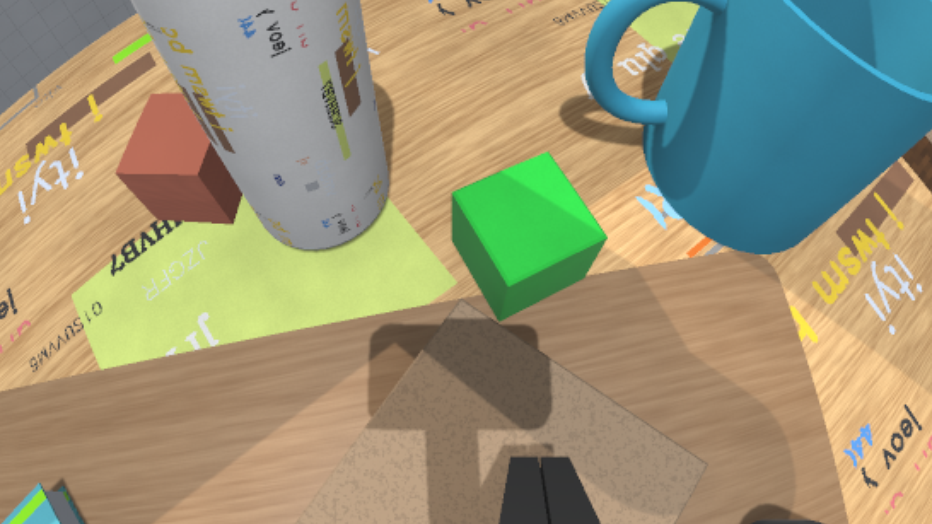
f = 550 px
how much the gripper must go left-right, up-down and front-back for touching the can seen at x=267, y=57? Use mm.
60 left, 99 up, 5 back
aim check on the cube seen at x=524, y=234, tolerance 35mm
True or false?
false
Which way to the mug seen at x=780, y=82 from the tool tip, left or right?
right
Still short of the mug seen at x=780, y=82 after the jaws advance 51mm straight ahead? True or false?
false
How should I move, left or right, to get my gripper in line with the block seen at x=178, y=166?
left
For alignment with the spot at pixel x=308, y=408, what lateral step should the arm take? Use mm.
75 left
If we only count the gripper's forward direction, how far is the cube seen at x=524, y=234 from the fingertips? Use mm. Leave out the unit.
46
Is the block seen at x=178, y=166 higher or lower than the gripper's aim point in the wrist camera, and by what distance? Use mm.
78 up
